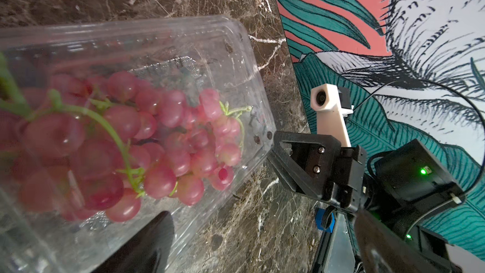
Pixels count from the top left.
How far must the end effector travel sideways and vertically to aim directly at the container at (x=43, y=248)?

13.3 centimetres left, then 3.1 centimetres down

Please report the distance between the lens and the container.

11.3 centimetres

